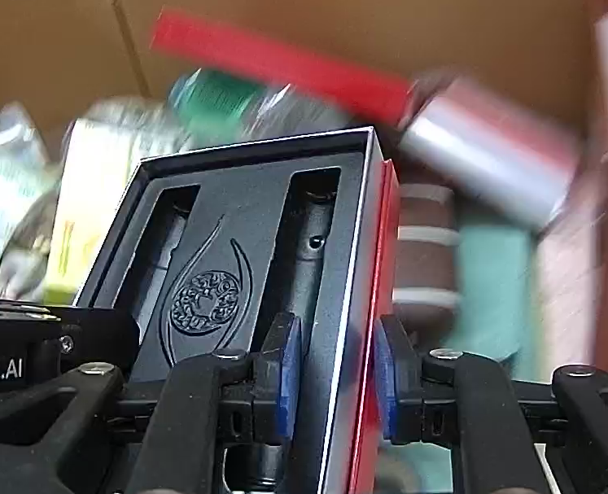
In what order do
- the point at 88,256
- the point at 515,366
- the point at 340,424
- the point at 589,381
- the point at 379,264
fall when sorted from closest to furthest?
1. the point at 589,381
2. the point at 340,424
3. the point at 379,264
4. the point at 515,366
5. the point at 88,256

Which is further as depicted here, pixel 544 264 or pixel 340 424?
pixel 544 264

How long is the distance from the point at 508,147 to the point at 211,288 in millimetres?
215

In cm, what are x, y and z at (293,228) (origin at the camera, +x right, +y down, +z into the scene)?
(-0.3, -0.5, 17.5)

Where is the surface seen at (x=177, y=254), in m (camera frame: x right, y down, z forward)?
(-0.037, 0.002, 0.178)

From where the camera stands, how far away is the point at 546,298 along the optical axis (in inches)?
10.80

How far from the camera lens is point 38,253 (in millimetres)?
330

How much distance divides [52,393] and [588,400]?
0.079 meters

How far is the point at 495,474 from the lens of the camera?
65 millimetres

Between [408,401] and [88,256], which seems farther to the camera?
[88,256]

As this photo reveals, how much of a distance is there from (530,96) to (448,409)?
12.44 inches

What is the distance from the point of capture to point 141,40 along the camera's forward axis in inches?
16.35

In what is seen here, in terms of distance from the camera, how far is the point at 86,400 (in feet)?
0.271

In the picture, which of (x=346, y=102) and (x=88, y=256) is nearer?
(x=346, y=102)

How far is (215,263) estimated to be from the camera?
0.559ft

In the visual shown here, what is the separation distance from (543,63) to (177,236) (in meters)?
0.266

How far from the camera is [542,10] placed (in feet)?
1.059

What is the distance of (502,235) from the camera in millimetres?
316

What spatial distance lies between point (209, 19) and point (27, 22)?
0.554 ft

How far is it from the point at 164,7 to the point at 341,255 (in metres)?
0.309

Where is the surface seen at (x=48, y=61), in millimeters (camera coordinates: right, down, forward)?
(-212, -147, 452)

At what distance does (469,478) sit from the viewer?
0.065 m

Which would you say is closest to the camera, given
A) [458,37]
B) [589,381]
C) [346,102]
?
[589,381]
